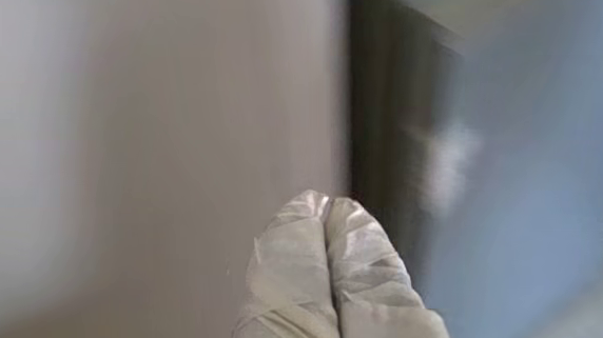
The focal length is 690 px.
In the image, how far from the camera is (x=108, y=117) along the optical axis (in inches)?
17.55

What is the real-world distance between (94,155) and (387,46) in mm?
252

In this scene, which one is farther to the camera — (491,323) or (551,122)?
(491,323)

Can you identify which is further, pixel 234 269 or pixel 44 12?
pixel 234 269

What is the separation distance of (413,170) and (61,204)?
1.023 feet

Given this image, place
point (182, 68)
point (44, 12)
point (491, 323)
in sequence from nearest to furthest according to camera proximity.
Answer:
point (44, 12)
point (182, 68)
point (491, 323)

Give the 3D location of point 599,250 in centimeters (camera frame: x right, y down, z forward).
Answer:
(45.9, 12.7, 108.2)

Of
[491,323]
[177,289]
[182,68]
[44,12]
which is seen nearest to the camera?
[44,12]

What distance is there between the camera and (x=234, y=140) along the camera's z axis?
53.9cm

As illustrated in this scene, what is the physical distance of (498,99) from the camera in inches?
23.08

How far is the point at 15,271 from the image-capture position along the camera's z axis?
0.470 meters

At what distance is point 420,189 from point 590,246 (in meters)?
0.536

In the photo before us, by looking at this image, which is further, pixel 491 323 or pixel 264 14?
pixel 491 323

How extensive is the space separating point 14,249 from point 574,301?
103.5cm

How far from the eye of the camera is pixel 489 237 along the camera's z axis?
0.762m

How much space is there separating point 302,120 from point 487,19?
160mm

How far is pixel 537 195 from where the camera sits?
2.540 feet

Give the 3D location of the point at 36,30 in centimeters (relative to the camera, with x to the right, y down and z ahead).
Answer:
(-14.5, -7.6, 38.0)

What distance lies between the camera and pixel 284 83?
21.14 inches

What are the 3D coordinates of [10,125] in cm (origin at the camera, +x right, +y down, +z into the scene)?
(-17.2, -2.5, 40.2)

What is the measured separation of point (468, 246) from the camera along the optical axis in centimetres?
74.1

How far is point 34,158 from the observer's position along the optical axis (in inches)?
16.81

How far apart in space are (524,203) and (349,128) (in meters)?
0.229
